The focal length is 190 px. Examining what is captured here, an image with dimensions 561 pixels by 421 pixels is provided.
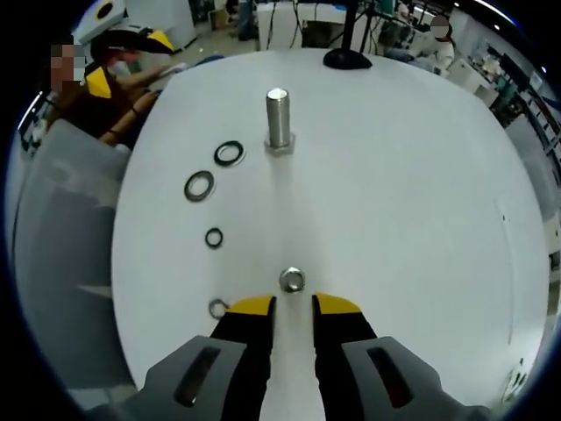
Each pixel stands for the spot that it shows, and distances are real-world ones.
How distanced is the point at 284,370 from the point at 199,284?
103 millimetres

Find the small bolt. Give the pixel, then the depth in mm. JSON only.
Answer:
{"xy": [293, 280], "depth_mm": 140}

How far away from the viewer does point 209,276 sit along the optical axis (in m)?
0.142

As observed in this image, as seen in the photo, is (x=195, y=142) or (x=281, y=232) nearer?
(x=281, y=232)

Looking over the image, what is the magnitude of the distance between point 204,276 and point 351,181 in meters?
0.161

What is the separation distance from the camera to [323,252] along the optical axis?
148 mm

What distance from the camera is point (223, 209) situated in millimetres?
164

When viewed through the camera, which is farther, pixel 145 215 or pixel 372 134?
pixel 372 134

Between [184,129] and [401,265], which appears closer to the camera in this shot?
[401,265]

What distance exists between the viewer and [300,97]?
0.223m

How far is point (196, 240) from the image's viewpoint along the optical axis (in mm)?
154

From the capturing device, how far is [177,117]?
222 mm

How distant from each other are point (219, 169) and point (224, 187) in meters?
0.024

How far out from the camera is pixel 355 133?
196mm

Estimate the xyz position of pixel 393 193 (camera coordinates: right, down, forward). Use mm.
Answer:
(108, -21, 167)

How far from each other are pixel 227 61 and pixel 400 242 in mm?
457

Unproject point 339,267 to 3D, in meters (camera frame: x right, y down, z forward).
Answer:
(0.043, 0.044, 0.143)

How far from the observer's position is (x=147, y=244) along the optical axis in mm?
152
